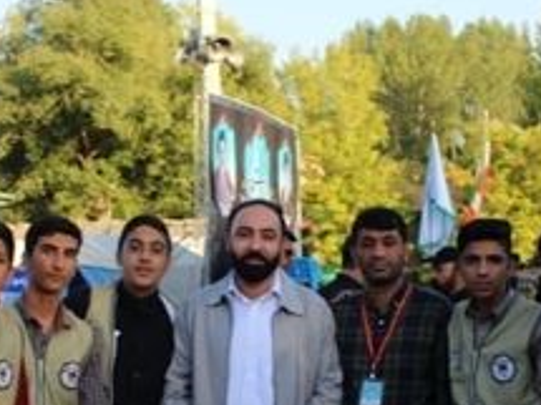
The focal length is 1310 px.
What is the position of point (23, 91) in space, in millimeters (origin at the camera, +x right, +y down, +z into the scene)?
(-7452, -3322, 40027)

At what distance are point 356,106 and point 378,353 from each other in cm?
4053

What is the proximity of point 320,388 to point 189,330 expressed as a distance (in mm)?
608

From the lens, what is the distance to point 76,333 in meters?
5.36

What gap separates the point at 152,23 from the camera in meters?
41.3

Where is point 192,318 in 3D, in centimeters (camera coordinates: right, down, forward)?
(-33, 49, 552)

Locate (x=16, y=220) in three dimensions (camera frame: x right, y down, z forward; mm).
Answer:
(-7929, 558, 40974)

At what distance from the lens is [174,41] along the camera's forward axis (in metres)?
42.0

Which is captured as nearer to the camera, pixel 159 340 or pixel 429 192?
pixel 159 340

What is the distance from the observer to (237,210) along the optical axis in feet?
18.1

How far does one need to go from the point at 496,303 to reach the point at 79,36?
35.6 meters

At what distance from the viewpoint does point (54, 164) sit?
40.0 meters

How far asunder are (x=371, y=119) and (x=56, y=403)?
41604 millimetres

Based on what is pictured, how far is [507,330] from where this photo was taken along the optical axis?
5203 mm

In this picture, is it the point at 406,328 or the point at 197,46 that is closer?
the point at 406,328

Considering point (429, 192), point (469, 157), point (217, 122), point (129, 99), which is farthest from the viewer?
point (469, 157)

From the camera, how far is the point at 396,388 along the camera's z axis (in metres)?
5.36

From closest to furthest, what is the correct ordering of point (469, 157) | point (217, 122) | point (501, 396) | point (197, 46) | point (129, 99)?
point (501, 396) → point (217, 122) → point (197, 46) → point (129, 99) → point (469, 157)

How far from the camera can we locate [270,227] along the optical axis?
546 cm

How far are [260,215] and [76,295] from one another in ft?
8.68

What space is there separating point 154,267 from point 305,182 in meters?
37.5

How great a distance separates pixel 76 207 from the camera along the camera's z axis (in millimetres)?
39748

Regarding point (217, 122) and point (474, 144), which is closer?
point (217, 122)
